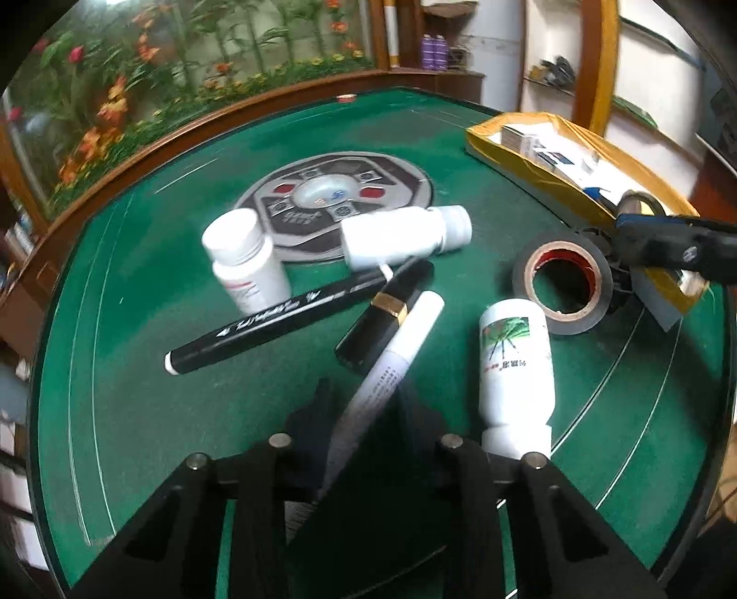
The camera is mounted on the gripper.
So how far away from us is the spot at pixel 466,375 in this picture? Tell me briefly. I'd estimate 12.3 cm.
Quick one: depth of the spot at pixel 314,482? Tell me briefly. Roughly 6.4 cm.
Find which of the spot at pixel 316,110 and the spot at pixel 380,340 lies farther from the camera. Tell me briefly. I think the spot at pixel 316,110.
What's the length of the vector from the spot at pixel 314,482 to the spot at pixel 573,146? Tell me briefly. About 37.3 cm, straight-line.
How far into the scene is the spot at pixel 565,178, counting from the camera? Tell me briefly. About 17.6 cm from the camera.
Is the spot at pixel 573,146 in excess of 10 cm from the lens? yes
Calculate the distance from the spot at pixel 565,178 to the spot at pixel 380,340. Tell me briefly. The distance is about 21.1 cm.
